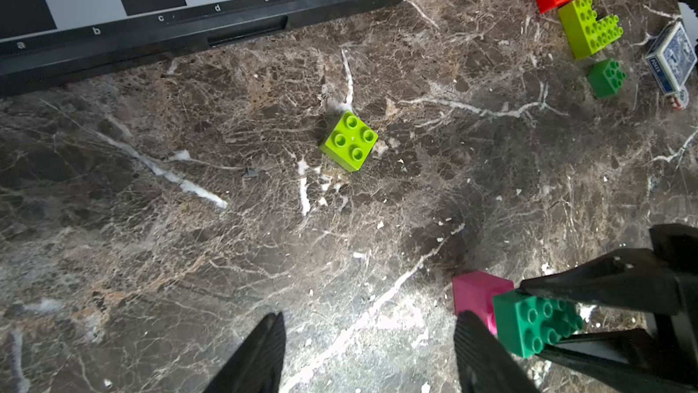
How far forward until the jaws are level with the pink lego brick @ (478, 286), in cm? Tell me briefly. The pink lego brick @ (478, 286): 10.2 centimetres.
For alignment with the pink lego brick @ (478, 286), is a left correction of the hand required? no
L/R offset to the lime square brick @ (347, 145) from the tips, in cm? Answer in a sentence. I'd say 1.3 centimetres to the left.
